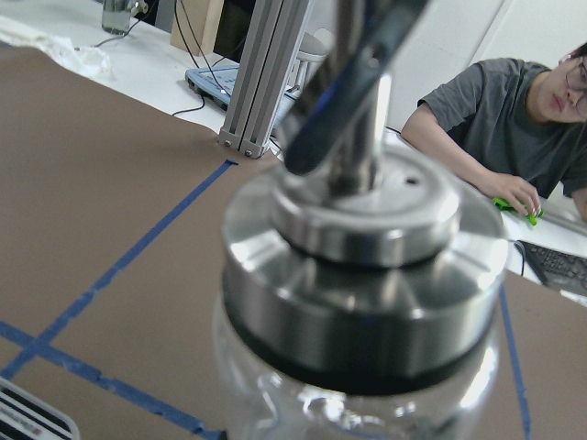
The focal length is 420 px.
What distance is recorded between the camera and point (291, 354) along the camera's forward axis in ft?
0.565

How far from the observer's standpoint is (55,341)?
300 millimetres

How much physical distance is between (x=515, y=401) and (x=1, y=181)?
538mm

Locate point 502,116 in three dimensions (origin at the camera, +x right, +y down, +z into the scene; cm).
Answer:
(53.2, -26.1, 108.7)

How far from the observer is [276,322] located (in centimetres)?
17.0

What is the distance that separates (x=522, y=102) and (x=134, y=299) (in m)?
1.057

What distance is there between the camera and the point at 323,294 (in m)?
0.164

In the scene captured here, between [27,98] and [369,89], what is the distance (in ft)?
1.810

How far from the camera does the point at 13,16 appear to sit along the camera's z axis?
100.9cm

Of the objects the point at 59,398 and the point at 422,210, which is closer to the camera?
the point at 422,210

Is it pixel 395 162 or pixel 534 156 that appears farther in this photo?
pixel 534 156

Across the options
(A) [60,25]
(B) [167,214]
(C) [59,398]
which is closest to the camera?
(C) [59,398]

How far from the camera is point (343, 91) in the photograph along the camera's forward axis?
145 millimetres

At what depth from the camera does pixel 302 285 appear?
0.548 ft

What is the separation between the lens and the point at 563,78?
3.138 feet

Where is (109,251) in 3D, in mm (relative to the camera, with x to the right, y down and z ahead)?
(-167, 30, 383)

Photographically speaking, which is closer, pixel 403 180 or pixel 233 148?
pixel 403 180

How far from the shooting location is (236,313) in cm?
18.5

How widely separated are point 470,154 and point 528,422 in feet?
2.864

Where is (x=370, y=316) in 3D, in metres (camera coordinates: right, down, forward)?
(0.029, 0.037, 0.162)

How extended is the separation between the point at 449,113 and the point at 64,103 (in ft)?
2.956

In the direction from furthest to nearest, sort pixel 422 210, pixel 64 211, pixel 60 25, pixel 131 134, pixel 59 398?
pixel 60 25
pixel 131 134
pixel 64 211
pixel 59 398
pixel 422 210

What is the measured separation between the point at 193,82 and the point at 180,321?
764 millimetres
